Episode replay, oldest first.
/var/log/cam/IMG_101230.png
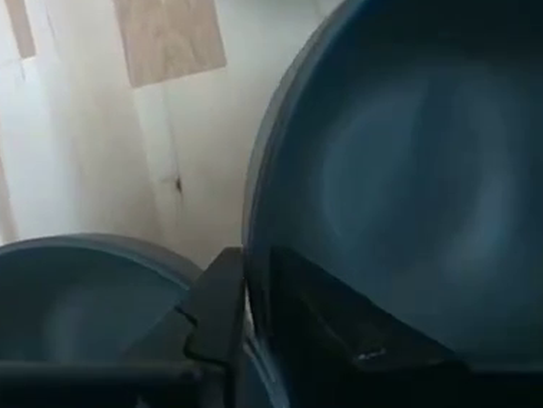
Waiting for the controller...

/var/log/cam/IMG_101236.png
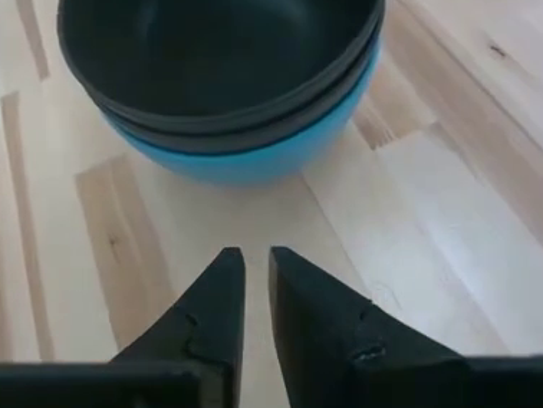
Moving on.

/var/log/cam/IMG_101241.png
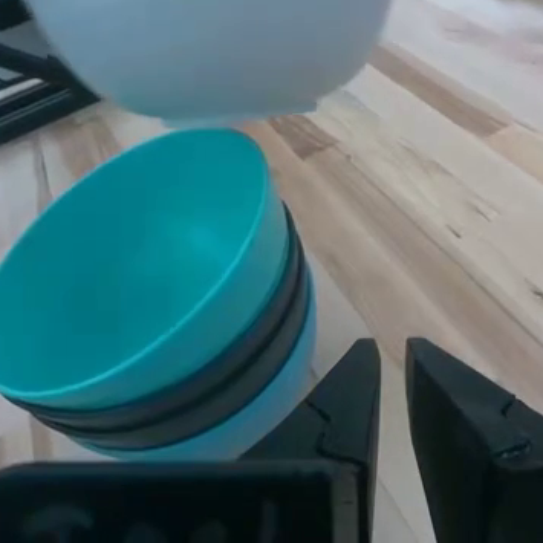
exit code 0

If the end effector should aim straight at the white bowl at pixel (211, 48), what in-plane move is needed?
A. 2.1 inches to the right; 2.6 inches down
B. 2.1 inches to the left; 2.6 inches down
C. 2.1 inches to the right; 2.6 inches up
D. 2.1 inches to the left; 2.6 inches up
D.
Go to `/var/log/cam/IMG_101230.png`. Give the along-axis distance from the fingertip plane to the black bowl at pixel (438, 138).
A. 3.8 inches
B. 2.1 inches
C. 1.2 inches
C.
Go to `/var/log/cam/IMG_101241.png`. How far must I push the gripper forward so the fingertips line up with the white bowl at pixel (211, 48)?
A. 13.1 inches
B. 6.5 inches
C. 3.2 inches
C.
